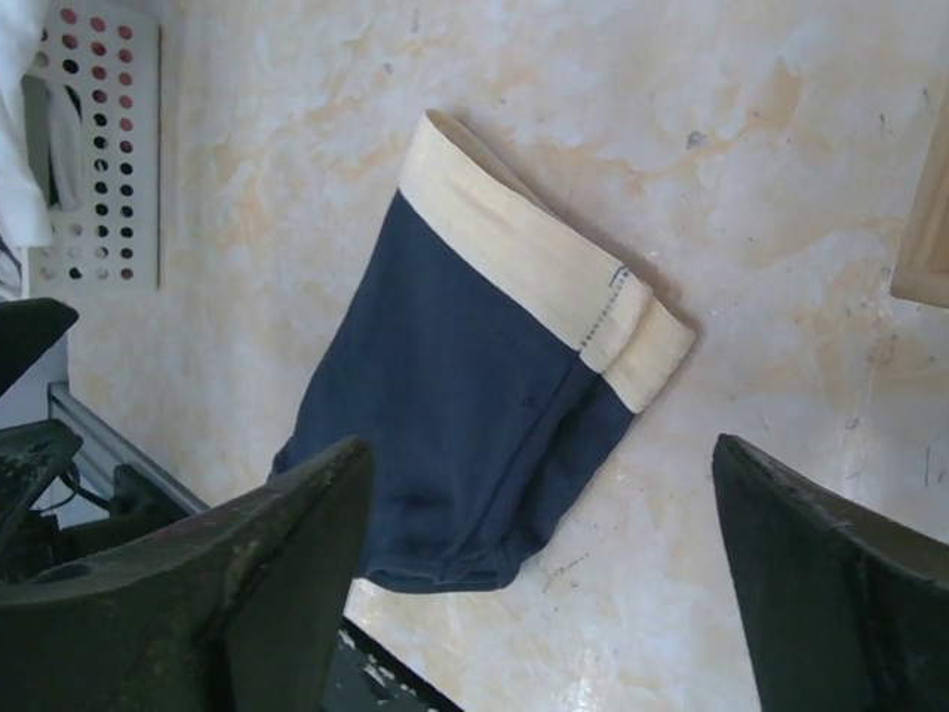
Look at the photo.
Quick check: the beige waistband wider than 1.8 cm? (Y/N) Y
Distance, the beige waistband at (562, 278) to the cloth at (510, 347)? (Unit: centimeters) Tell me briefly. 3.6 cm
